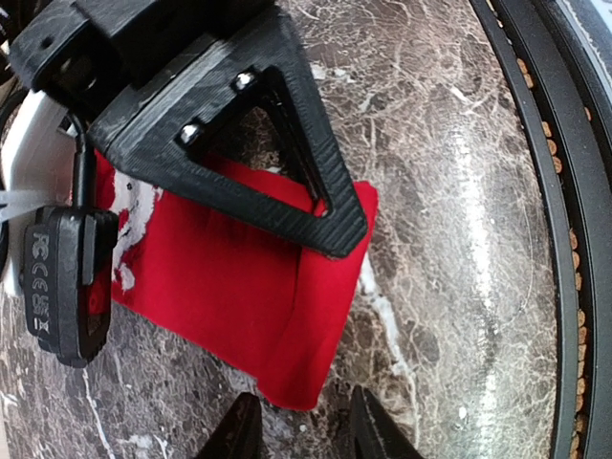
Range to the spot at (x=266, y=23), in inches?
3.2
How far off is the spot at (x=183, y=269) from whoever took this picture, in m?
0.141
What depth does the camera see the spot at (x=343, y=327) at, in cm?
11.4
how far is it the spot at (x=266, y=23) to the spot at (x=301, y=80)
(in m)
0.020
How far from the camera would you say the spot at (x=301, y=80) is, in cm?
9.0
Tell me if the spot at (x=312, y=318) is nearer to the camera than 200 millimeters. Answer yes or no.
Yes
